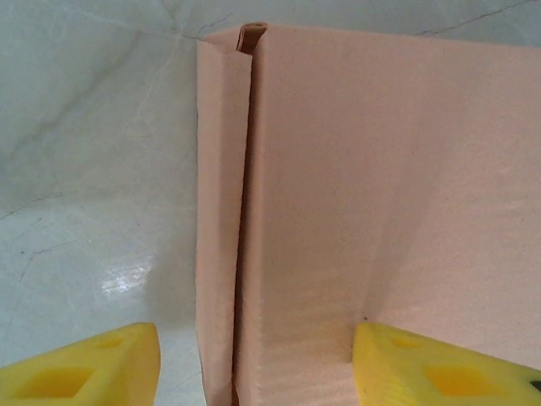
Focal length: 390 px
Determine whether the spot at pixel column 518, row 92 is positioned at a distance of less than 0.2 meters from the camera. Answer yes or no.
Answer: Yes.
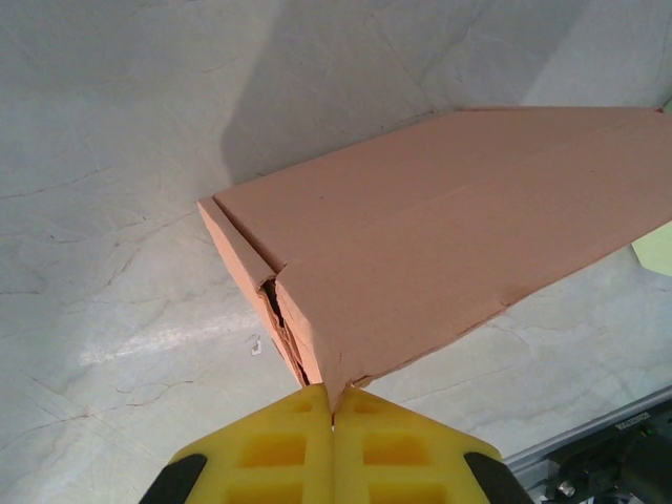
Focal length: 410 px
Determine whether the spot at pixel column 74, row 417 is positioned at a distance of less than 0.4 meters from the camera. Answer yes or no.
Answer: Yes.
